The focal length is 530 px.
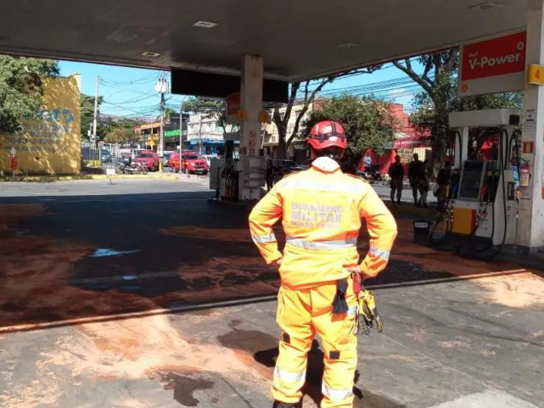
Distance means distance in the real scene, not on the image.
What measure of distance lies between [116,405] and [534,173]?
7.79m

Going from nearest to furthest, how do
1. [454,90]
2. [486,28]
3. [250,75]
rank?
1. [486,28]
2. [250,75]
3. [454,90]

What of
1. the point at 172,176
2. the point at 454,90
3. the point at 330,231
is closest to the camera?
the point at 330,231

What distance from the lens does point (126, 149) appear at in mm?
59409

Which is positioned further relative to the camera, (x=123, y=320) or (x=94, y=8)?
(x=94, y=8)

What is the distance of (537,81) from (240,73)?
1138 cm

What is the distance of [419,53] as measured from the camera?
53.0 ft

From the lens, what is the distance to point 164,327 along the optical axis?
520 cm

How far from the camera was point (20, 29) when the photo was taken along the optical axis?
43.6ft

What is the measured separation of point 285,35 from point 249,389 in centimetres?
1158

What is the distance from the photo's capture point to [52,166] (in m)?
33.8

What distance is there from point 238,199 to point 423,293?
11269mm

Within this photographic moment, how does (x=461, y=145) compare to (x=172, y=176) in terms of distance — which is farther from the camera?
(x=172, y=176)

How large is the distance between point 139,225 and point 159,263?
4.47 meters

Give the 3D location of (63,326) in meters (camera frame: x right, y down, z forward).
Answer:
(-2.05, 1.20, 5.10)

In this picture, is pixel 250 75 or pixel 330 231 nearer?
pixel 330 231

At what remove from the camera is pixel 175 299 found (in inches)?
245

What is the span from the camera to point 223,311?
581cm

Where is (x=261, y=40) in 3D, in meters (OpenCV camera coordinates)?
(-0.29, -4.50, 14.55)

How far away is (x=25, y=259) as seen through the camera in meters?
8.24

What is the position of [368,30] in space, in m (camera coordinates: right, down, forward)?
(2.40, -4.34, 13.34)

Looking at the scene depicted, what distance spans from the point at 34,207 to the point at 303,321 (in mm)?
14881

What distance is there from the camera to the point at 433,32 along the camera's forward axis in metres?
13.6
